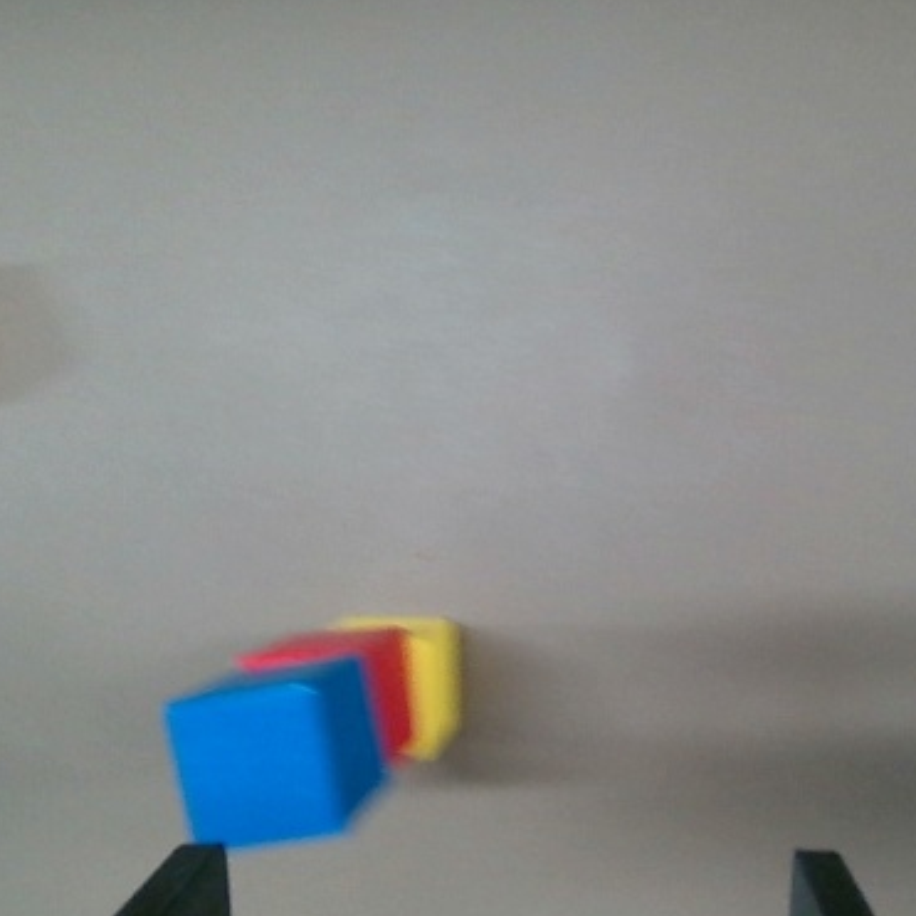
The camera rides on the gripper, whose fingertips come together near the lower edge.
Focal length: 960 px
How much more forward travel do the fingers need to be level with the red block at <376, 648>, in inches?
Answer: Roughly 7.3 in ahead of the tips.
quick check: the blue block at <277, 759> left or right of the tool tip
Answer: Pretty sure it's left.
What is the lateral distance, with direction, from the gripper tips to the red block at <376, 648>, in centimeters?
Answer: Roughly 6.3 cm left for the red block at <376, 648>.
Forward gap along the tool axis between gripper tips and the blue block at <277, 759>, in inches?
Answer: 4.8 in ahead.
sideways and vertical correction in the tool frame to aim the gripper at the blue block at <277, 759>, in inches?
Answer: To center the blue block at <277, 759> on the tool axis, the gripper moves 3.2 in left and 0.9 in down.
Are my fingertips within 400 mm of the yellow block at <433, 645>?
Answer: yes
